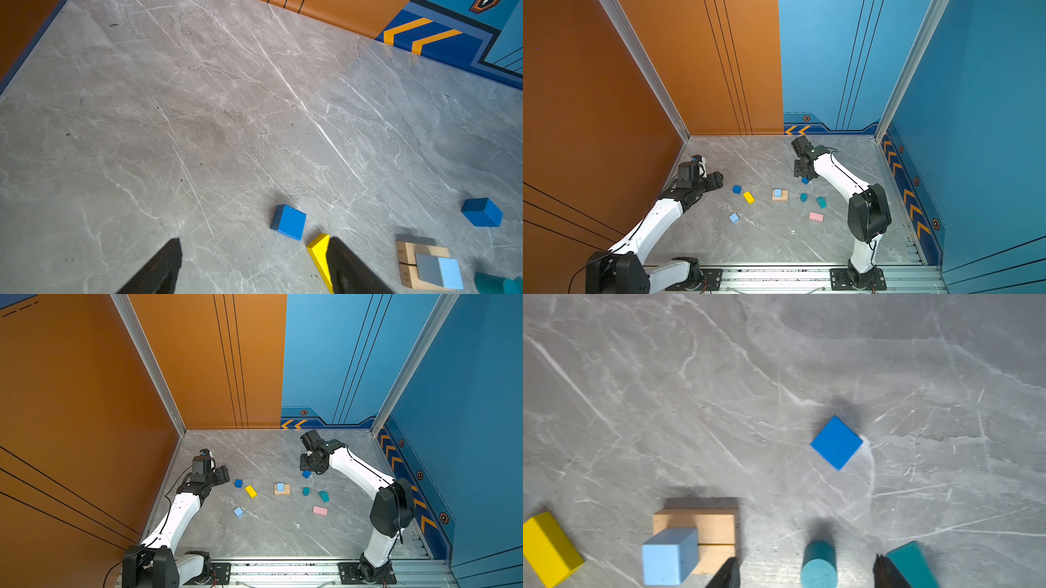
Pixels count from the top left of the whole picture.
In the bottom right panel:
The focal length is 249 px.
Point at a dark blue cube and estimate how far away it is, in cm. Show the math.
Pixel: (836, 443)
Endpoints: (823, 458), (849, 428)
Size in pixels = sqrt((849 - 823)**2 + (458 - 428)**2) = 40 px
Real size ~ 2.9 cm
Distance from the camera = focal length * real size / size in pixels = 249 * 2.9 / 40 = 18.1 cm
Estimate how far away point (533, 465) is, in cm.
24.7
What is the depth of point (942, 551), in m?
0.217
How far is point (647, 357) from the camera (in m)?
0.234
